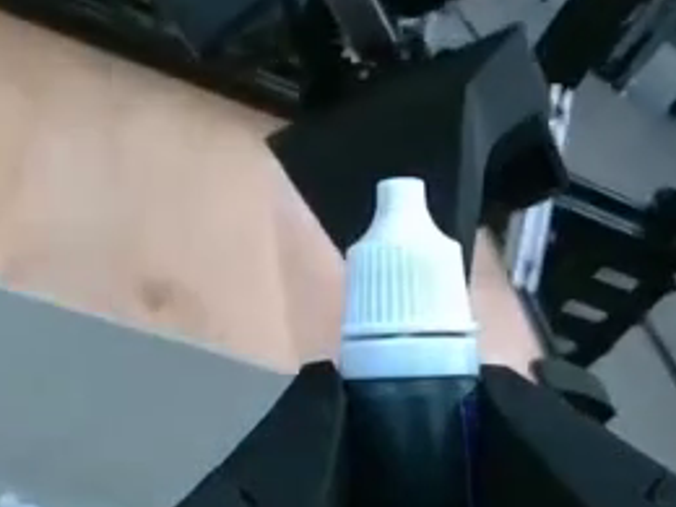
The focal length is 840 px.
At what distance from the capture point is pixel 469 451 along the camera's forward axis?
3.79 inches

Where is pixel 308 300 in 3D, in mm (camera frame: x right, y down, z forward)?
(-16, 25, 448)

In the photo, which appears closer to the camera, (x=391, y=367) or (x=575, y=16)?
(x=391, y=367)

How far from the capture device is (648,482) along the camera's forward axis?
2.89 inches

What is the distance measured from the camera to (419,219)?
0.107 meters

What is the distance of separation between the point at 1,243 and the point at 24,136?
0.277ft

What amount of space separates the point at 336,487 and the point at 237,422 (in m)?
0.203

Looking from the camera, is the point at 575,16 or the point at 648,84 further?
the point at 648,84

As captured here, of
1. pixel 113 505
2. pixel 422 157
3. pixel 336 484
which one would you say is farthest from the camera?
pixel 113 505

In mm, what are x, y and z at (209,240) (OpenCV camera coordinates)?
(-68, -7, 445)

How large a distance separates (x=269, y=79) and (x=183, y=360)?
1.171 feet

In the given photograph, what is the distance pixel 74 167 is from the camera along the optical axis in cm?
43.2

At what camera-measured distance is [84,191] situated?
0.421m

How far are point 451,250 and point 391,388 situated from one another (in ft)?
0.069

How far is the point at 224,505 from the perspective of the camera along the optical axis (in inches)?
2.73

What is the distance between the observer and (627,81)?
15.708 ft

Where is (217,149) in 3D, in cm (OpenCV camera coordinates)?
(-7.4, -6.4, 51.7)

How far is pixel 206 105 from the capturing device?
554 mm

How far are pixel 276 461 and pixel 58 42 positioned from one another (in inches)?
19.48

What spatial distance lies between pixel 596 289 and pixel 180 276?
44.5 centimetres

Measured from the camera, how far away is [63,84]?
485mm

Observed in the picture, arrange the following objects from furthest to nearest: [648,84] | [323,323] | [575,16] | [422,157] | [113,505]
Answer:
1. [648,84]
2. [575,16]
3. [323,323]
4. [113,505]
5. [422,157]

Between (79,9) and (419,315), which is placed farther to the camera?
(79,9)
